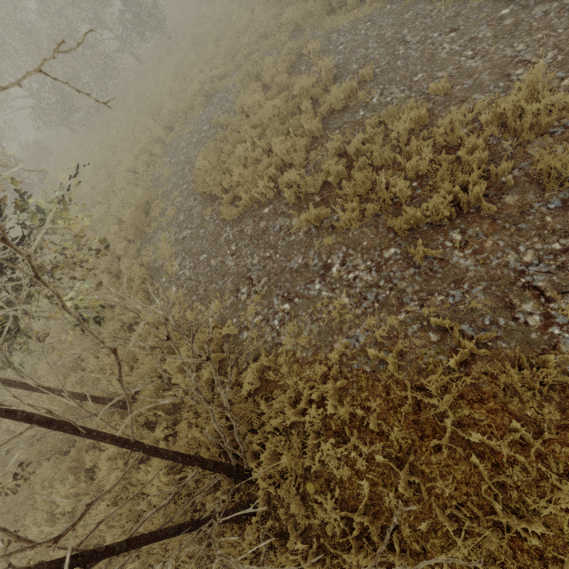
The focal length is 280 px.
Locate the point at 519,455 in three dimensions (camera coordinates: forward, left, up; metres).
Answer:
(3.11, -2.57, -1.87)

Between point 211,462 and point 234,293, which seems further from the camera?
point 234,293

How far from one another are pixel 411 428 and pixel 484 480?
34.7 inches

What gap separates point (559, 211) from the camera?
163 inches

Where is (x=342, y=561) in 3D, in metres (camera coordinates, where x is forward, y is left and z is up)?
(3.55, -0.73, -3.46)

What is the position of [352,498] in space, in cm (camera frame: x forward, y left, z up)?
(380, -91, -285)

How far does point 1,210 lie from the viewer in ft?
16.3

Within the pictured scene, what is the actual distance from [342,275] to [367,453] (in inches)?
116

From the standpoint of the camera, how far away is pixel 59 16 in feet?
58.4

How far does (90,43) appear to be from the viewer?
18.0 meters

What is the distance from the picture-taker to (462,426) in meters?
3.58

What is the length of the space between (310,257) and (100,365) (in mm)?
6250

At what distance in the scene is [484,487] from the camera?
10.1 ft

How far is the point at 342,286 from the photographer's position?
5.32 metres

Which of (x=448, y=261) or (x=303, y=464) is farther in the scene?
(x=448, y=261)

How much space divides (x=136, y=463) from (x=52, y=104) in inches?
960

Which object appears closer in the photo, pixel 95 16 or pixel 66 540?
pixel 66 540

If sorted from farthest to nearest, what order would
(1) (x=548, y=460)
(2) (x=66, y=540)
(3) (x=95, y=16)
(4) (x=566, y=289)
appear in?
(3) (x=95, y=16) → (2) (x=66, y=540) → (4) (x=566, y=289) → (1) (x=548, y=460)

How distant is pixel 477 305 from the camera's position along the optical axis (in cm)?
404

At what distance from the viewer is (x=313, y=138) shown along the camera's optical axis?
26.0ft

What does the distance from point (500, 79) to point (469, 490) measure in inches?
287

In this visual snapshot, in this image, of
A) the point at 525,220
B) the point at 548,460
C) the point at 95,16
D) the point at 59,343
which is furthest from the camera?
the point at 95,16
